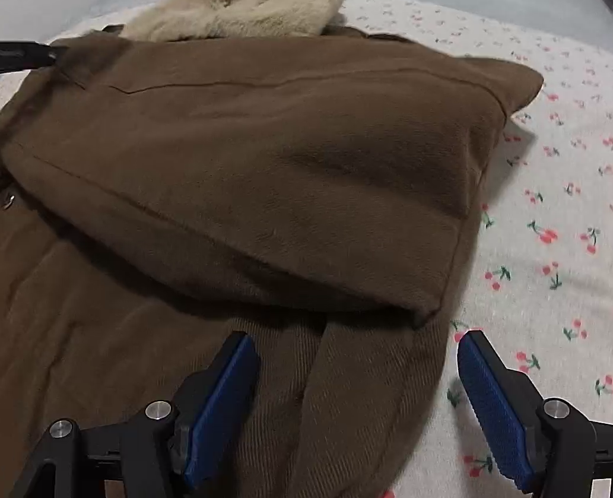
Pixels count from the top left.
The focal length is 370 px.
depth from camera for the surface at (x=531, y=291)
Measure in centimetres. Maybe 14.8 cm.
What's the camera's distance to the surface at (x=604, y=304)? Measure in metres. Approximately 0.135 m.
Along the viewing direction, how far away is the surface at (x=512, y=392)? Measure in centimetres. Close to 7.7 cm.
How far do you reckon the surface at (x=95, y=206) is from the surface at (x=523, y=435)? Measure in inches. Roughly 7.3 in.
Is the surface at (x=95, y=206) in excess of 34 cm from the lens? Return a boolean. false
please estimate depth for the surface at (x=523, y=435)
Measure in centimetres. 6.3 cm from the camera.
